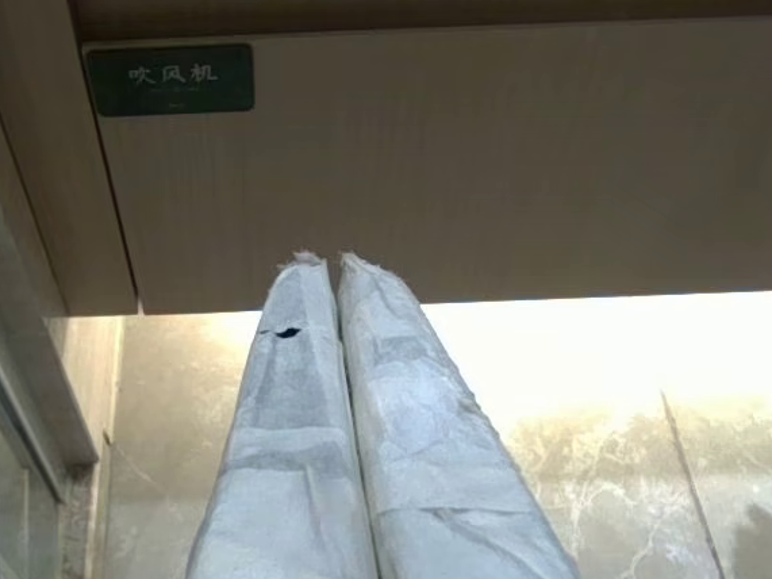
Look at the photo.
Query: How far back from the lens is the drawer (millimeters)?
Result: Around 615 millimetres.
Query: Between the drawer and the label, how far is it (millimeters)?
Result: Around 311 millimetres.
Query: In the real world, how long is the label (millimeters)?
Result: Around 104 millimetres.
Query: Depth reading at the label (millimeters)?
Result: Around 550 millimetres.
